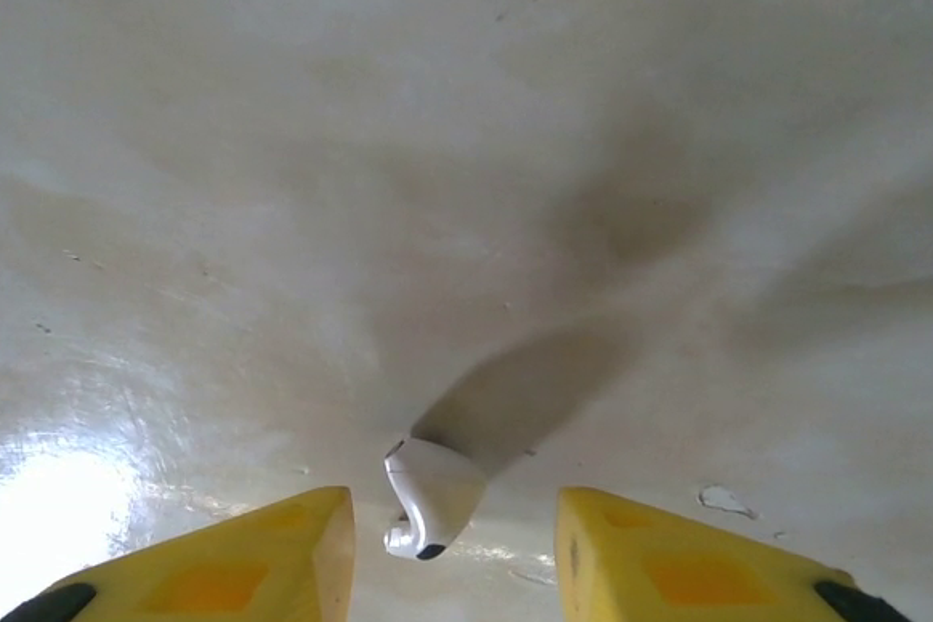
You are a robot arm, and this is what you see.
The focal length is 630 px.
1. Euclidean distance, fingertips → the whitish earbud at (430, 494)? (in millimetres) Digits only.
6
